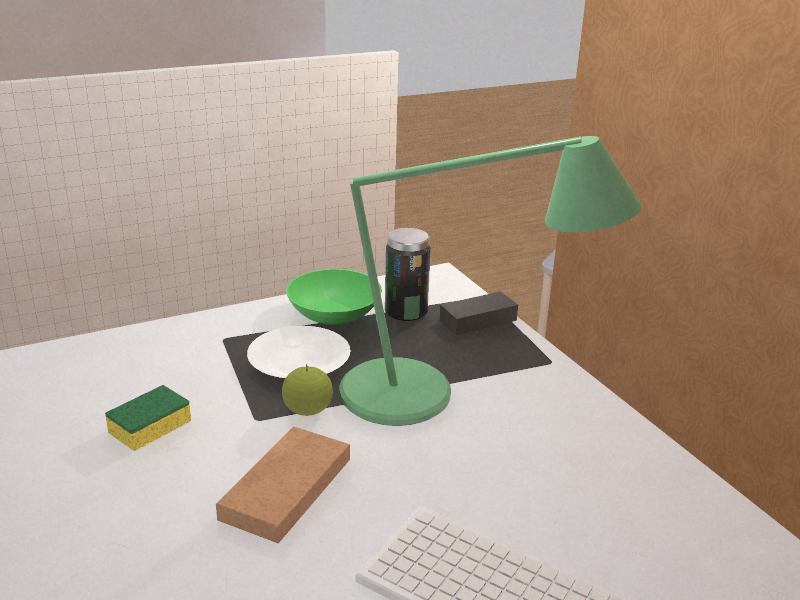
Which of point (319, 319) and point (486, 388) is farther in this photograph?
point (319, 319)

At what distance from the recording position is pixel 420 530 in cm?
96.5

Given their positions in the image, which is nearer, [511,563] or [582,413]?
[511,563]

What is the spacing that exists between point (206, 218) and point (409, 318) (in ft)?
1.58

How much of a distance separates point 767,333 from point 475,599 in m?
0.69

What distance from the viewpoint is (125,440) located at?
3.629 ft

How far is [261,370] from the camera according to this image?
1244 mm

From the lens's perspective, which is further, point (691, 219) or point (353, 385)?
point (691, 219)

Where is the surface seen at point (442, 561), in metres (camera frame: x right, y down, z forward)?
(0.045, 0.279, 0.924)

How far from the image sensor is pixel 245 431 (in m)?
1.15

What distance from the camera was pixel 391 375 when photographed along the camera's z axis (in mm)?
1210

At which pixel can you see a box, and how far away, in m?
[283, 484], 1.014 m

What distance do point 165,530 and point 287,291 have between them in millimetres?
514

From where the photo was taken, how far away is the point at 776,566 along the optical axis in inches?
37.53

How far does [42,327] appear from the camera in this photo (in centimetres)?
159.1

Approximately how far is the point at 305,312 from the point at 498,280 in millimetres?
2311

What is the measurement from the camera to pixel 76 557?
938mm

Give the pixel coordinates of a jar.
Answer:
(407, 274)

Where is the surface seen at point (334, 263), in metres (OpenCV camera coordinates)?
(-0.137, -0.077, 1.819)
